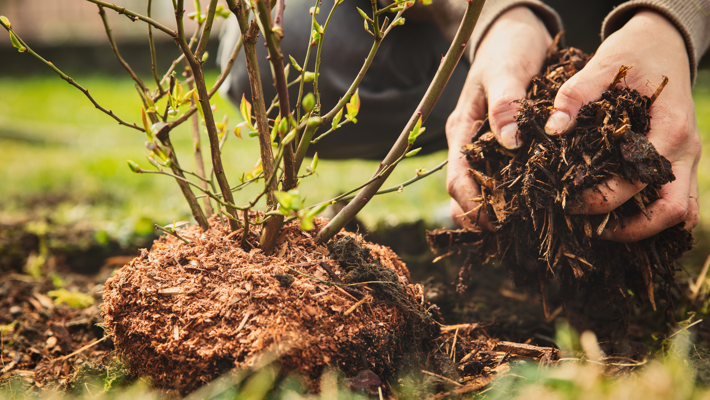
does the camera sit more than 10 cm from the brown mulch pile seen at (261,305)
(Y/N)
Y

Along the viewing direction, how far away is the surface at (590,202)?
Roughly 32.9 cm.

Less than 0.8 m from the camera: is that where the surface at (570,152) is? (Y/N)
Y

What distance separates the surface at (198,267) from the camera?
Close to 32.9 cm.

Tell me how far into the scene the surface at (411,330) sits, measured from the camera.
33.7 cm, roughly.

